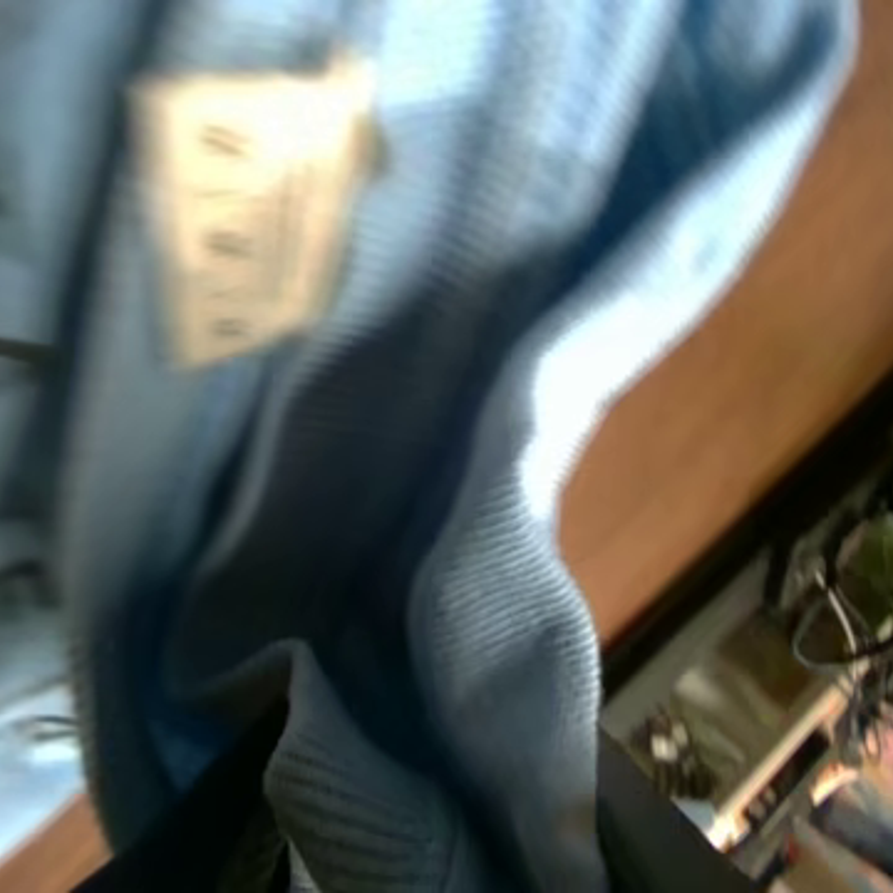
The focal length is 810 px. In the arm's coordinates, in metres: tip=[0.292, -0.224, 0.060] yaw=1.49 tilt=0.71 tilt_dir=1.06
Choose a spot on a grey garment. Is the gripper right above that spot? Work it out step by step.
Grey garment: pixel (313, 484)
Spot straight below the gripper: (249, 514)
Error right in the image: about 0.011 m
Error up in the image: about 0.000 m
Image right, in the arm's axes = (cos(yaw), sin(yaw)) = (cos(1.49), sin(1.49)) = (0.081, 0.997)
Image up, in the arm's axes = (-sin(yaw), cos(yaw)) = (-0.997, 0.081)
Move = error right * image right + error up * image up = 0.011 * (0.081, 0.997) + 0.000 * (-0.997, 0.081) = (0.001, 0.011) m
New position = tip + move = (0.292, -0.224) + (0.001, 0.011) = (0.293, -0.213) m
Length of the move = sqrt(0.001^2 + 0.011^2) = 0.011 m
Lined up (within 0.02 m)? 0.011 < 0.02, so yes
